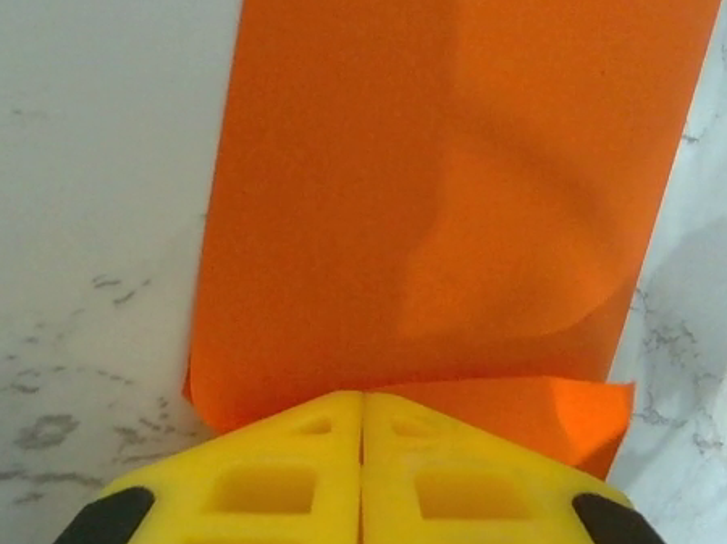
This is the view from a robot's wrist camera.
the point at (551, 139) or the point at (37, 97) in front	point at (37, 97)
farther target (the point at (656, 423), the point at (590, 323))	point at (656, 423)
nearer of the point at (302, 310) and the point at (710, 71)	point at (302, 310)
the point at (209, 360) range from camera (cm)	8.0
